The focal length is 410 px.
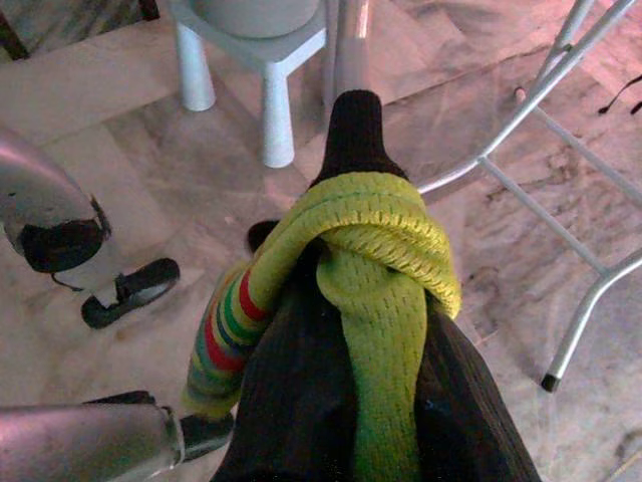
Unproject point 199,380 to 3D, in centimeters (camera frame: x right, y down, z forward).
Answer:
(-3.2, 3.7, 10.5)

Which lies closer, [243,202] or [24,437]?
[24,437]

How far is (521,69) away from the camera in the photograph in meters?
1.13

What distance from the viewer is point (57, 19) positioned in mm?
1063

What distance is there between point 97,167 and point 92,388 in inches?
18.30

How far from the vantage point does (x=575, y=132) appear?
1045 millimetres

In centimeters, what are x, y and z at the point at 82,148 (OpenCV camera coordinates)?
(-53.3, -19.8, 90.1)

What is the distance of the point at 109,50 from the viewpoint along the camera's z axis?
3.381 ft

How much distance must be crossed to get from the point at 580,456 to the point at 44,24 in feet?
5.05

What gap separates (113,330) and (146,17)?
84.4cm

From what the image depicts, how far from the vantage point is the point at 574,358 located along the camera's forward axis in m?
0.78

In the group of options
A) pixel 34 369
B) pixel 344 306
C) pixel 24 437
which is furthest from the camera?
pixel 34 369

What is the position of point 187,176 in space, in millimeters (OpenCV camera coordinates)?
(-297, -133, 893)

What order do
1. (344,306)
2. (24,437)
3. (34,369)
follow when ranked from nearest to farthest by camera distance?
1. (344,306)
2. (24,437)
3. (34,369)

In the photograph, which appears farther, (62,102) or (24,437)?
(62,102)

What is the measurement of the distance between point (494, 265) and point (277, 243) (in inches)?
34.46

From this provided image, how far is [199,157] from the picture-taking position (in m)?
0.92

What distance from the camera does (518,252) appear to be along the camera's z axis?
0.88 meters

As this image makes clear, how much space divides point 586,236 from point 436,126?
42.7cm

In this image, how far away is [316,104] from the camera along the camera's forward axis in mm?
1009

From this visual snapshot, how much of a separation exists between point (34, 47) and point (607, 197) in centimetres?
145.3

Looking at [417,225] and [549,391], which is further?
[549,391]

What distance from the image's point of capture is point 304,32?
28.63 inches
